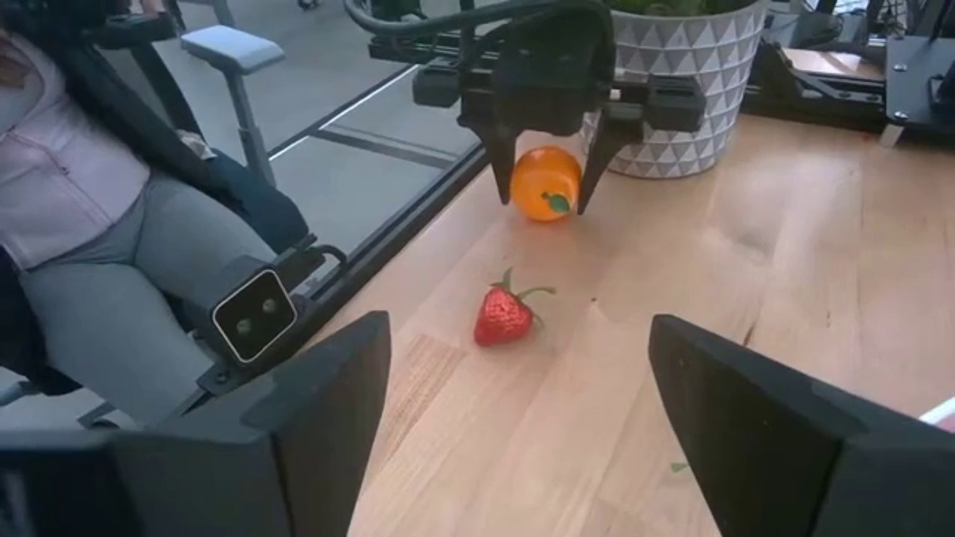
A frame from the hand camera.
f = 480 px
The orange, left or right of the fingertips, and how much? (Unit: inches)
right by 1.5
In the direction the gripper is pointing, how far off is the orange? (Unit: inches) Digits only.
9.7
